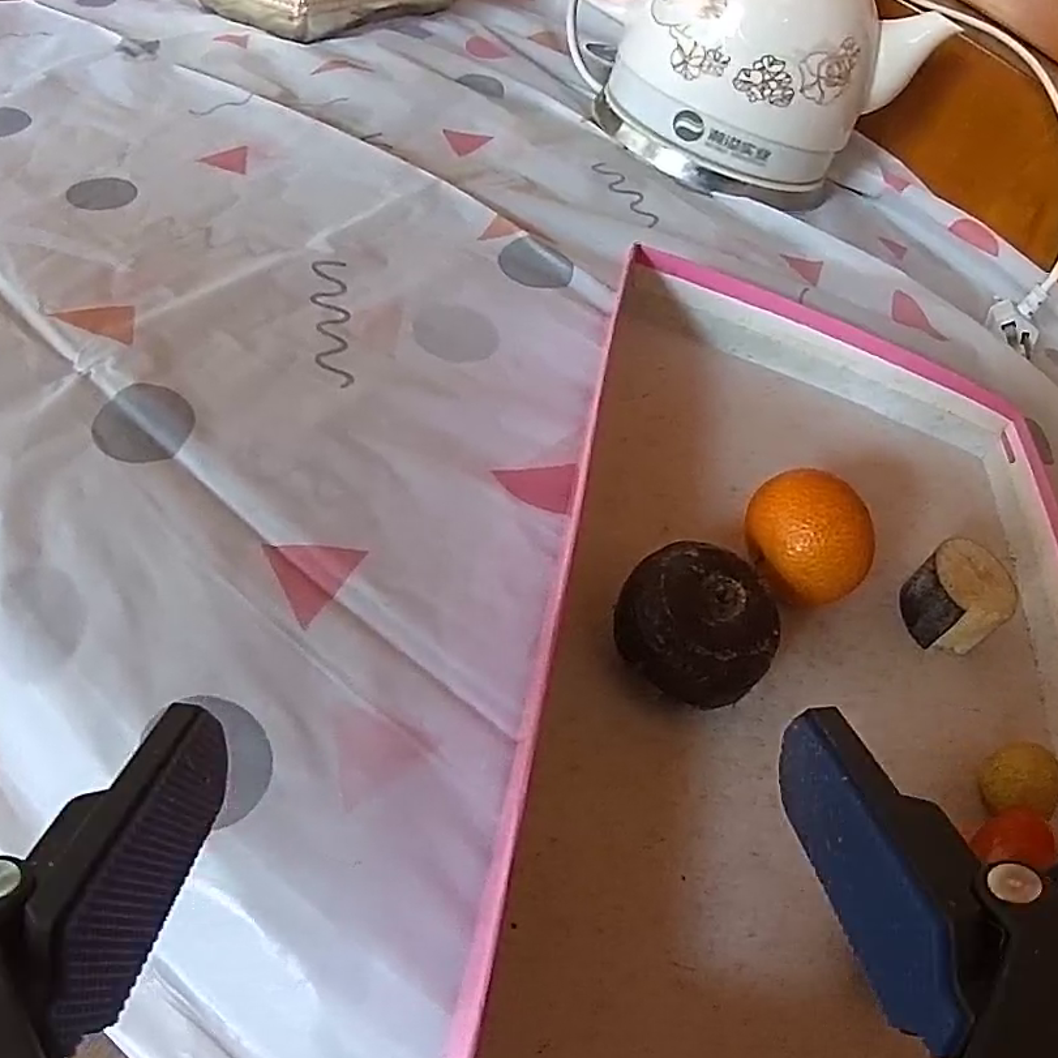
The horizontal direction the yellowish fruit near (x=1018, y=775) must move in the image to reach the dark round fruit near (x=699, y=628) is left.
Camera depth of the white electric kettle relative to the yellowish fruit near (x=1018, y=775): farther.
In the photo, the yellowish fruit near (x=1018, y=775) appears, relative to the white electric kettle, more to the right.
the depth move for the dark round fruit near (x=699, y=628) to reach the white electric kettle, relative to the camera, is farther
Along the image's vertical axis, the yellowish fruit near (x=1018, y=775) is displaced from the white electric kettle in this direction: down.
